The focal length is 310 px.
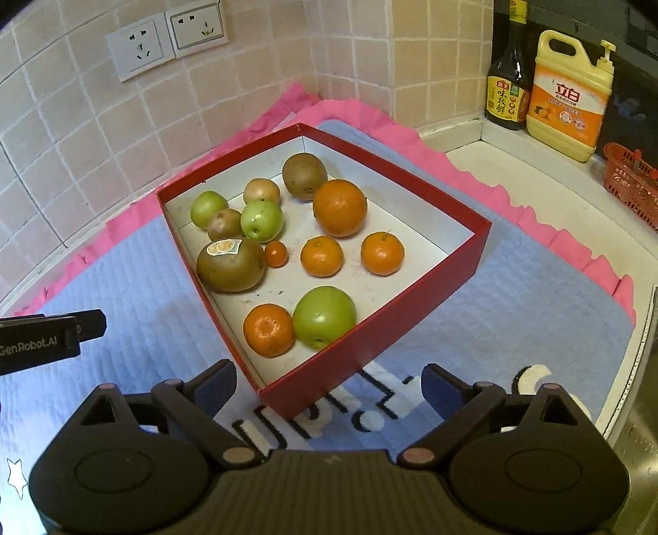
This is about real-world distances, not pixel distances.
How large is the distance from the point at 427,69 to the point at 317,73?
0.212 meters

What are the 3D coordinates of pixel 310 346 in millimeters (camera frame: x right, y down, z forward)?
(-19, 47, 251)

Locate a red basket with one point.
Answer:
(633,181)

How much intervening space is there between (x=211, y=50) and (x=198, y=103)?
0.312 feet

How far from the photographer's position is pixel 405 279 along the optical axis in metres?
0.298

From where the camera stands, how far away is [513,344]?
232 mm

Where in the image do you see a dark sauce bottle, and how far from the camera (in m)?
[508,78], 0.410 m

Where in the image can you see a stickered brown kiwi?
[230,265]

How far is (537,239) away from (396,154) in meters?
0.226

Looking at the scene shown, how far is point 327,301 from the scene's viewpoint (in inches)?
9.46

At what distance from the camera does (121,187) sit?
40.6 cm

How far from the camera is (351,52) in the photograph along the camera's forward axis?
1.241 feet

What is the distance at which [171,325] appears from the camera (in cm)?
29.6

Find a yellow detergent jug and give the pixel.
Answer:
(569,93)

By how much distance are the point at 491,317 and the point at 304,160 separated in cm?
28.3

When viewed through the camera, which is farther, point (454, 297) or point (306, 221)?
point (306, 221)

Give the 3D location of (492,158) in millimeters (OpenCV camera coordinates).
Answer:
(301, -250, 490)

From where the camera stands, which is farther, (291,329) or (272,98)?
(272,98)

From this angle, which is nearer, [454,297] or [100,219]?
[454,297]

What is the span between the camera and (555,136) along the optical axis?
0.404 m

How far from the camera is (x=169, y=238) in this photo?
0.395 meters

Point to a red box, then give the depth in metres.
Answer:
(370, 337), 0.223 metres
